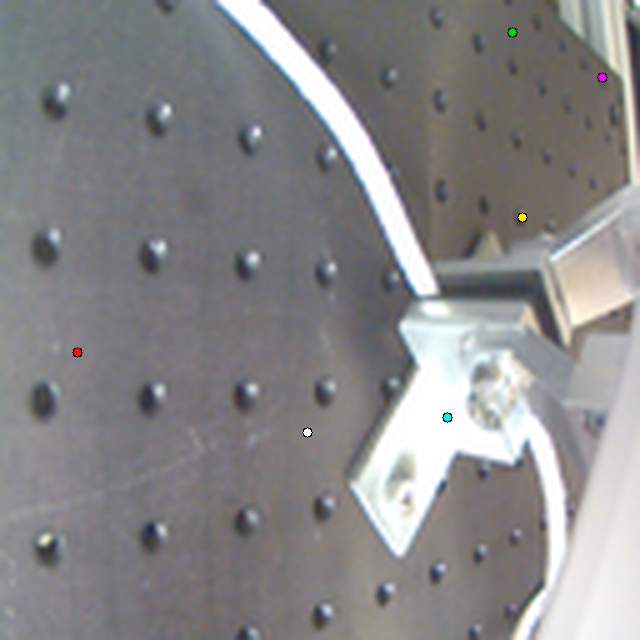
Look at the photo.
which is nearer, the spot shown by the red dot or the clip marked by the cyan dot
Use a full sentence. Between the spot shown by the red dot and the clip marked by the cyan dot, the one that comes first in depth is the spot shown by the red dot.
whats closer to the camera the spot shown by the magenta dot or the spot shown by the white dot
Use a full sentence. Weighing the spot shown by the magenta dot against the spot shown by the white dot for camera distance, the nearer is the spot shown by the white dot.
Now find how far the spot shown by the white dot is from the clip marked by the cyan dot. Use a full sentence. The 3D distance between the clip marked by the cyan dot and the spot shown by the white dot comes to 4.8 centimeters.
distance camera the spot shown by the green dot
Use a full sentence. From where the picture was taken, the spot shown by the green dot is about 20.2 centimeters away.
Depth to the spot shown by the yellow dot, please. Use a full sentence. The distance between the lens and the spot shown by the yellow dot is 20.2 centimeters.
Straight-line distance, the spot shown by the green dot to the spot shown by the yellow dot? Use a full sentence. The 3D distance between the spot shown by the green dot and the spot shown by the yellow dot comes to 6.0 centimeters.
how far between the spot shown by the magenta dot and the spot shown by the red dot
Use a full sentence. The direct distance between the spot shown by the magenta dot and the spot shown by the red dot works out to 28.0 centimeters.
